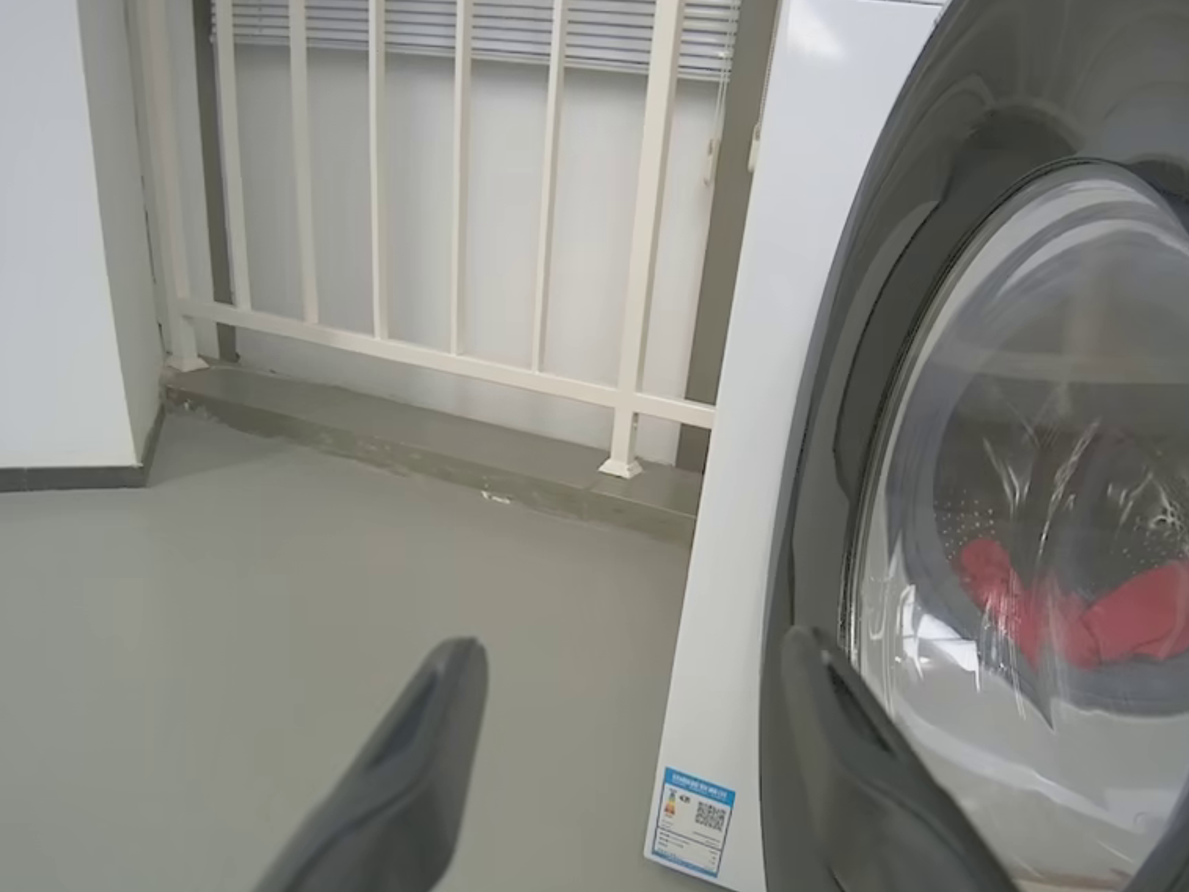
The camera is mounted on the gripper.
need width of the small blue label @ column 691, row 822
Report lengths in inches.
2.5 inches.
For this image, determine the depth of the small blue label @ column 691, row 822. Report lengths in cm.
64.8 centimetres.
